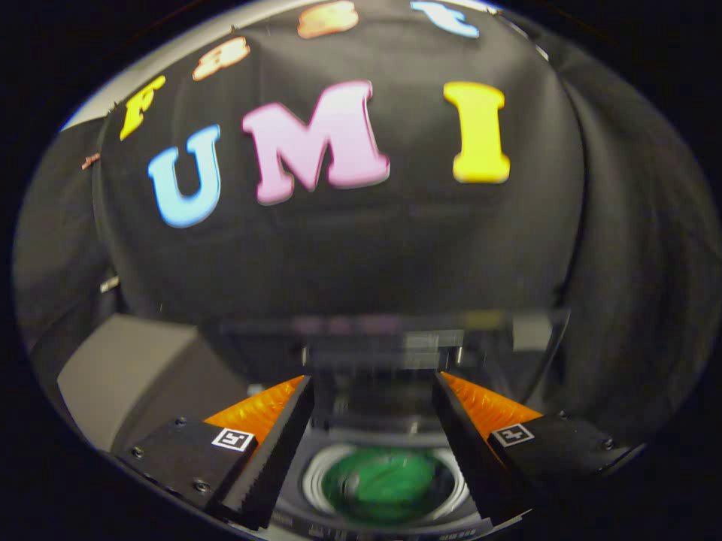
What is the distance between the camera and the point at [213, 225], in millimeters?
719
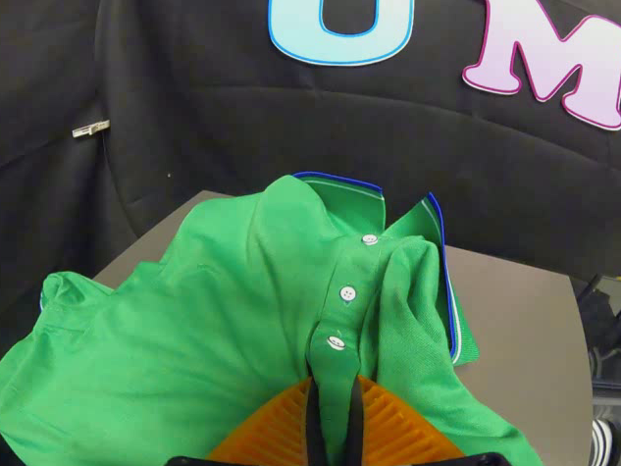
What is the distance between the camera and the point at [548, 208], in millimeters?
618
